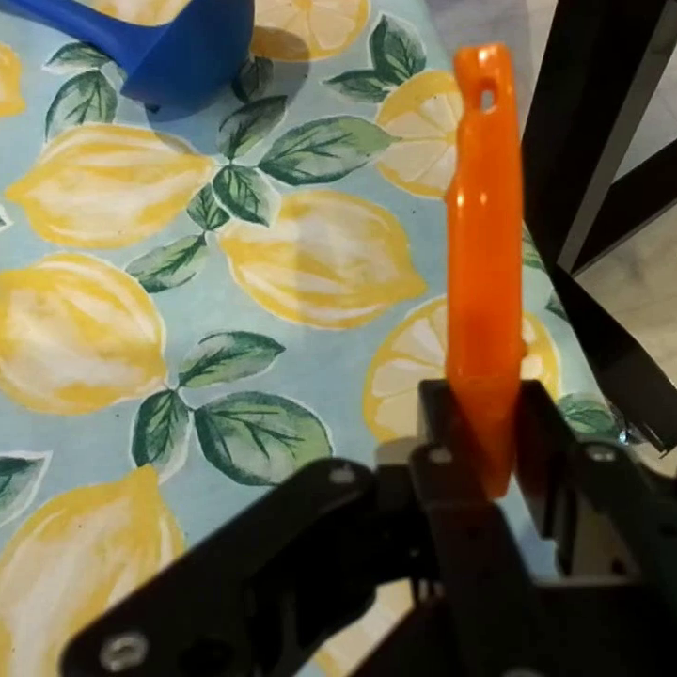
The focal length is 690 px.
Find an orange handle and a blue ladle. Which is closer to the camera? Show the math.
Orange handle: pixel (483, 198), depth ≈ 15.0 cm
Blue ladle: pixel (179, 57), depth ≈ 28.6 cm
Depths: 15.0 < 28.6
Closer to the camera: orange handle
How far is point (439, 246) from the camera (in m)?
0.296
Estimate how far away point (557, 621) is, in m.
0.087
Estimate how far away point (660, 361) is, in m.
1.100
